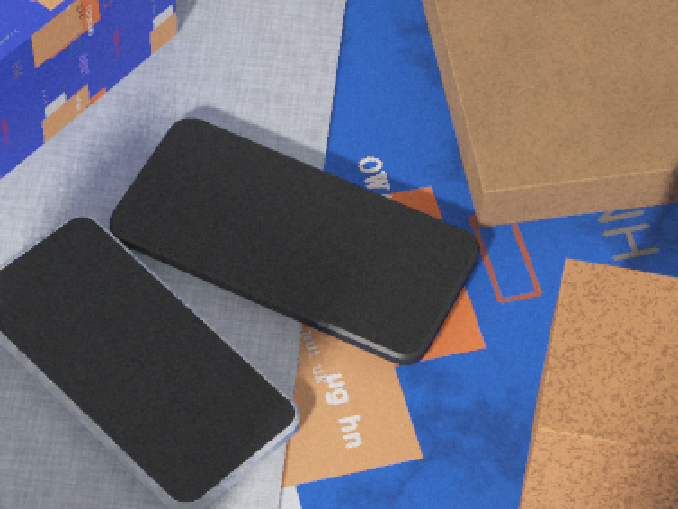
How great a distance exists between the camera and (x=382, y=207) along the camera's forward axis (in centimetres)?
101.8

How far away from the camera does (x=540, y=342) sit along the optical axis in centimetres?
99.2

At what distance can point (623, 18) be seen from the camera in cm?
106.1

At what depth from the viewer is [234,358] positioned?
0.97 meters

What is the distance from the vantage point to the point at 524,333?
3.263 feet

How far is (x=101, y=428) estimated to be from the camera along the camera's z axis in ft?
3.11

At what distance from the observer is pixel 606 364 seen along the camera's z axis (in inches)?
34.29
